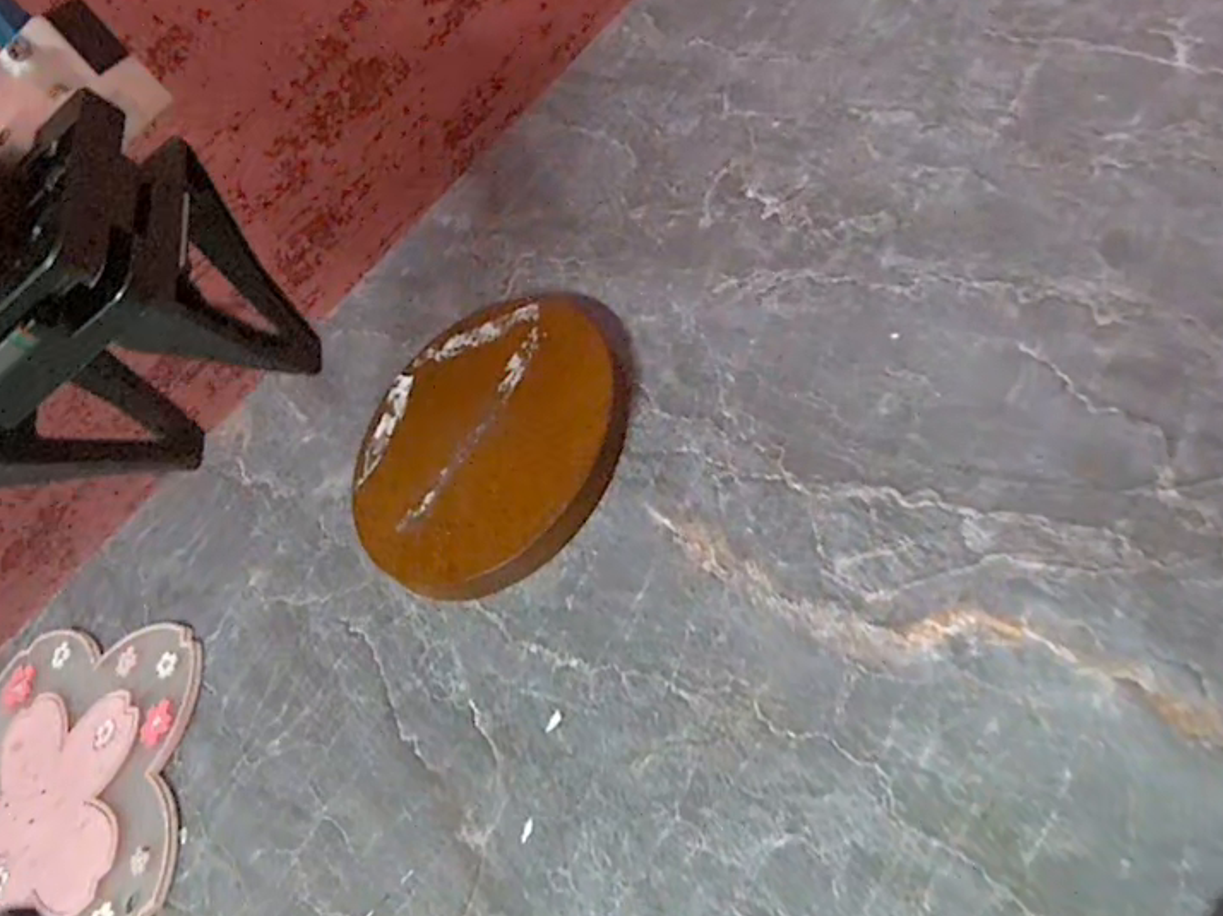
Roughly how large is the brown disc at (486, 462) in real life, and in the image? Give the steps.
Real size: about 11.2 cm
Endpoints: (423, 594), (566, 296)
Size in the image = sqrt((566 - 423)^2 + (594 - 296)^2) = 331 px
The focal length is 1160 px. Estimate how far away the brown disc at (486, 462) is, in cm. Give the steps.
Distance from the camera = focal length * real size / size in the image = 1160 * 11.2 / 331 = 39.3 cm
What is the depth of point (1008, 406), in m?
0.325
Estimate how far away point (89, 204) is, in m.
0.311
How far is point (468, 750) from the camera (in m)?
0.351
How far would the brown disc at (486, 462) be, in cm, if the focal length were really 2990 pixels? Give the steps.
Distance from the camera = focal length * real size / size in the image = 2990 * 11.2 / 331 = 101.2 cm
